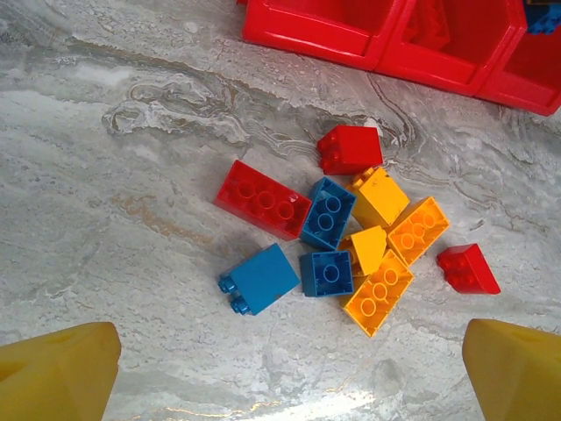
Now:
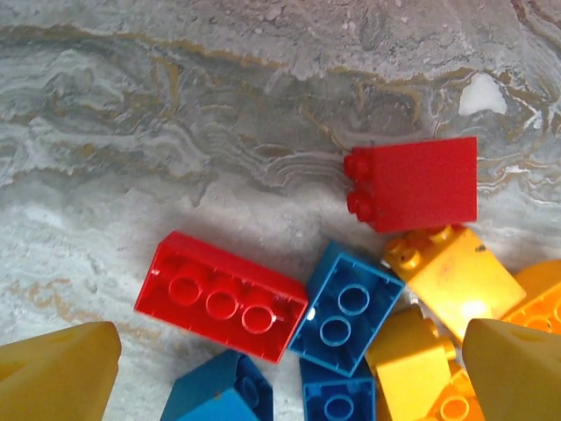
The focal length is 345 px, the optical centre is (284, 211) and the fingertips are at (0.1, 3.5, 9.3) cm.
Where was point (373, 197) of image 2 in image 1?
[339, 151]
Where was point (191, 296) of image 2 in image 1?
[249, 194]
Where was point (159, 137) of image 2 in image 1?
[223, 121]
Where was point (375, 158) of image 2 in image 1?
[339, 132]
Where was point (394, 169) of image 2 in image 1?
[347, 136]
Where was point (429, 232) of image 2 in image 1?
[363, 172]
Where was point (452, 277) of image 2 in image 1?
[378, 188]
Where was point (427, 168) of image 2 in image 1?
[361, 138]
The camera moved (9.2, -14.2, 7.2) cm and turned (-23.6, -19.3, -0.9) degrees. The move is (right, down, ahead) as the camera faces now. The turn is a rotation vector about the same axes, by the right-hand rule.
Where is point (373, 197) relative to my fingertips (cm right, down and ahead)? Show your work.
Same point in image 1: (339, 151)
Lens distortion: small
Without the rotation = (339, 151) rotated by (23.6, 19.3, 0.9) degrees = (500, -38)
Parallax in y = -38 - 197 = -235 px
Pixels from centre = -38 - 211 = -249 px
Depth = (focal length × move down - pixels from centre × move ahead) / parallax = (345 × (-14.2) - (-249) × 7.2) / (-235) = (-4899 - (-1792.8)) / (-235) = -3106.2 / (-235) = 13.2 cm
Right of the camera = (x - centre x) × depth / focal length = (373 - 284) × 13.2 / 345 = 3.4 cm
Down from the camera = (y - centre y) × depth / focal length = (197 - 211) × 13.2 / 345 = -0.5 cm
Offset = (right, down, depth) - fingertips = (3.4, -0.5, 13.2) - (0.1, 3.5, 9.3) = (3.3, -4.0, 3.9) cm
Is that point where the fingertips would close? no
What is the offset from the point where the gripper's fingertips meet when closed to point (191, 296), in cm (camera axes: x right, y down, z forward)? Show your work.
Same point in image 1: (249, 194)
Lens distortion: small
Without the rotation = (249, 194) rotated by (23.6, 19.3, 0.9) degrees = (373, 36)
Parallax in y = 36 - 296 = -260 px
Pixels from centre = 36 - 211 = -175 px
Depth = (focal length × move down - pixels from centre × move ahead) / parallax = (345 × (-14.2) - (-175) × 7.2) / (-260) = (-4899 - (-1260)) / (-260) = -3639 / (-260) = 14.0 cm
Right of the camera = (x - centre x) × depth / focal length = (191 - 284) × 14.0 / 345 = -3.8 cm
Down from the camera = (y - centre y) × depth / focal length = (296 - 211) × 14.0 / 345 = 3.4 cm
Offset = (right, down, depth) - fingertips = (-3.8, 3.4, 14.0) - (0.1, 3.5, 9.3) = (-3.9, -0.1, 4.7) cm
Is that point where the fingertips would close? no
